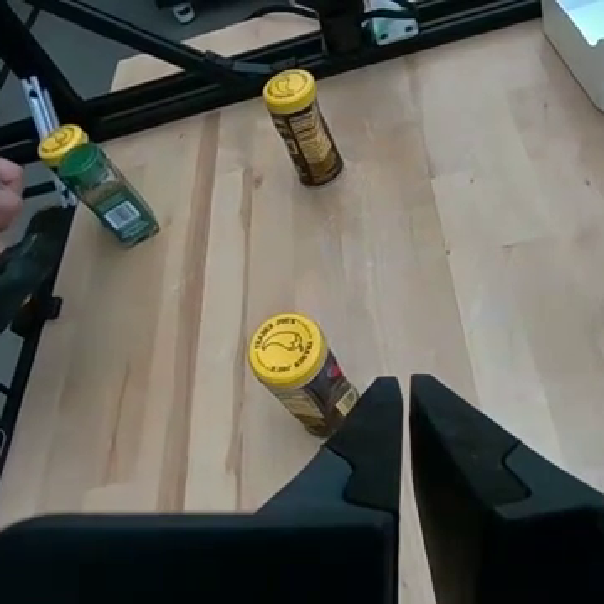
Operator: Which direction should the green-lidded spice jar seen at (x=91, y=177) be pushed, toward the camera or away from the camera, so it ends up the same distance from the lens as the yellow lid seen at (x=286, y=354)?
Robot: toward the camera
Operator: If the camera image were flipped horizontally, on which side of the yellow lid would the green-lidded spice jar appear, left or right?
Robot: right
Operator: If you reflected this image in a mirror held along its side edge, would the reflection show the yellow lid to the right or left of the green-lidded spice jar?
Robot: left
Operator: In top-left-origin pixel coordinates, is the y of the yellow lid minus the y of the green-lidded spice jar positive or negative?
Robot: positive
Operator: Would the yellow lid lead if the green-lidded spice jar and the yellow lid got reeled in toward the camera together?
Robot: yes
